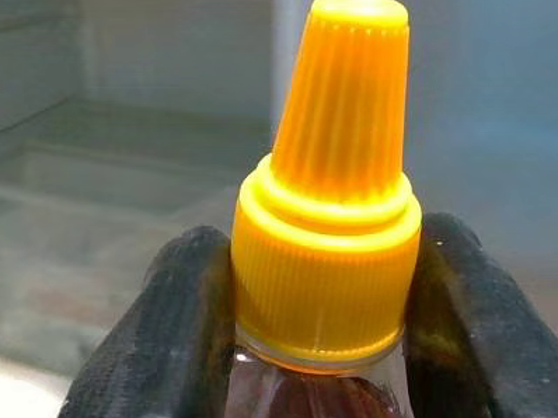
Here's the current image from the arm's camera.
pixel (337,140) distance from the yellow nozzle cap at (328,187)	0.6 cm
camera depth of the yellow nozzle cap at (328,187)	7.2 cm
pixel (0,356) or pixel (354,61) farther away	Pixel (0,356)
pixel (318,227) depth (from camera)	7.2 cm
